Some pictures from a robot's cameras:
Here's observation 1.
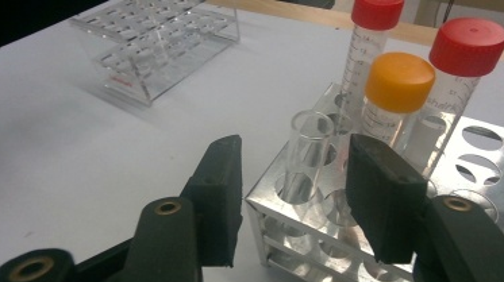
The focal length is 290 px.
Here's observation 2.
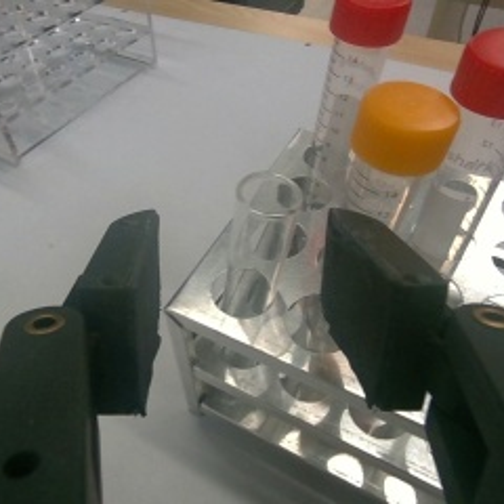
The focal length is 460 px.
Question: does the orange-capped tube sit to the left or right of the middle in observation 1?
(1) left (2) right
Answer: 2

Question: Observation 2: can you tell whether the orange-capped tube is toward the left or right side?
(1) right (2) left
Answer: 1

